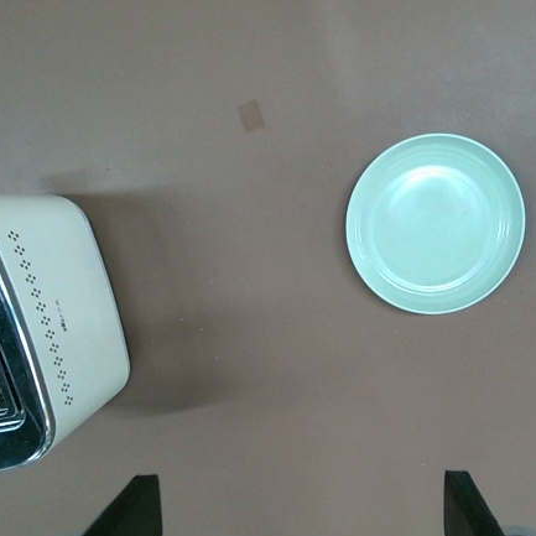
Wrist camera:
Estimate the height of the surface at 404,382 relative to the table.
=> Its height is 0.0 cm.
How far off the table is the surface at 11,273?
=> It's 16.8 cm up.
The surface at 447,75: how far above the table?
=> It's 0.0 cm up.
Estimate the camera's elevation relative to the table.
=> The camera is at 56.3 cm.
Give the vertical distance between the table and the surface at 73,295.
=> It's 9.7 cm up.
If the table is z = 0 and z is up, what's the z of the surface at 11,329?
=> It's 17.9 cm up.
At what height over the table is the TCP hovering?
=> I'd estimate 41.5 cm.
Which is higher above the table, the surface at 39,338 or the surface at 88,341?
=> It's the surface at 39,338.
